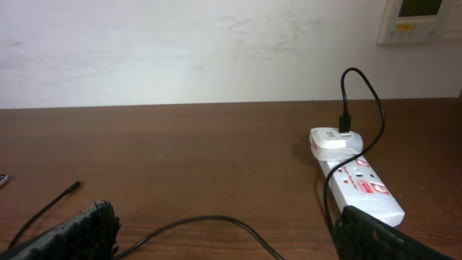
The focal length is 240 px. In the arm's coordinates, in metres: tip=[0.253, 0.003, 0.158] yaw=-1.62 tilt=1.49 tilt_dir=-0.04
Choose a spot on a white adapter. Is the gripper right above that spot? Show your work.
White adapter: at (336, 141)
Where the gripper would land: below the image
Offset right in the image ~ 0.148 m
Offset up in the image ~ 0.227 m
Image right, in the arm's axes = (cos(yaw), sin(yaw)) = (cos(-1.62), sin(-1.62)) = (-0.049, -0.999)
Image up, in the arm's axes = (-sin(yaw), cos(yaw)) = (0.999, -0.049)
Move = offset right * image right + offset up * image up = 0.148 * (-0.049, -0.999) + 0.227 * (0.999, -0.049) = (0.220, -0.159) m
New position = tip + move = (0.253, 0.003) + (0.220, -0.159) = (0.473, -0.156) m
Distance to move = sqrt(0.220**2 + (-0.159)**2) = 0.271 m
Lined up (within 0.02 m)? 0.271 >= 0.02, so no
